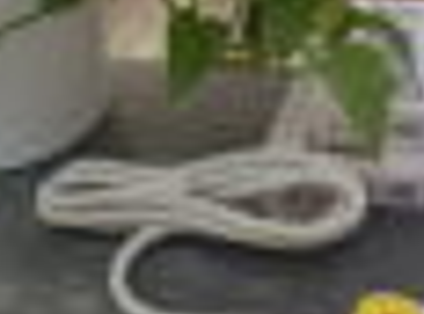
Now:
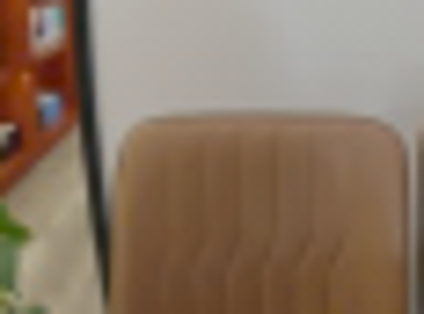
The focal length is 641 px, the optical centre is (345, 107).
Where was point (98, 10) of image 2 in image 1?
out of view
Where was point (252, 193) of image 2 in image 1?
out of view
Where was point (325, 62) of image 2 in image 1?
out of view
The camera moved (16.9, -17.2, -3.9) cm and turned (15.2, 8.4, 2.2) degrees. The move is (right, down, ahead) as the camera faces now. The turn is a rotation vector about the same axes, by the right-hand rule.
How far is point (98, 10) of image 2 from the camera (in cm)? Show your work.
In image 1: out of view, so can't triangulate
Depth ~ 135.0 cm
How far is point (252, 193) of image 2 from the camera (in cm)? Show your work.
In image 1: out of view, so can't triangulate
Depth ~ 86.0 cm
